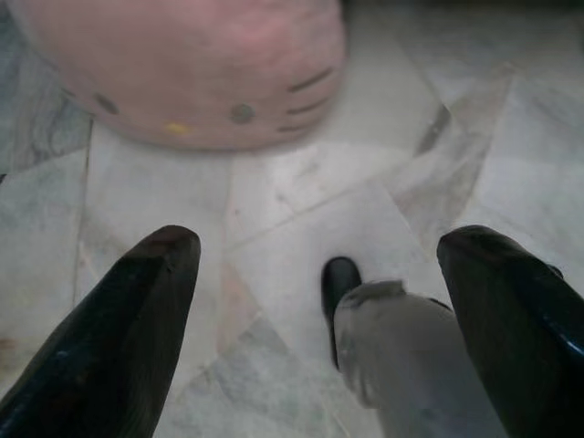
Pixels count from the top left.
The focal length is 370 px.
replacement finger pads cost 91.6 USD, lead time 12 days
Question: Estimate the camera's range to the spot at [205, 391]. Answer in mm. Digits only.
Answer: 631

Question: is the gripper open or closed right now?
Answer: It's open.

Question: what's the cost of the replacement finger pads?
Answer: 91.6 USD

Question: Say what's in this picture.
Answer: A wrist-camera view down at a marble-like floor, with a pink cat-face pillow at the top, two dark gripper fingers at the sides and a person's foot in a dark shoe near the bottom.

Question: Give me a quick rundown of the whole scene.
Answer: The camera looks down at a pale floor of irregular marble-like pieces. A pink plush pillow with a cat-like face, seen upside down, sits at the top left. Two shiny dark gripper fingers come in from the lower corners, with a light grey trouser leg and a dark shoe between them.

Question: Which would the camera see as farther away: the pillow located at [179, 69] or the spot at [275, 128]?
Answer: spot at [275, 128]

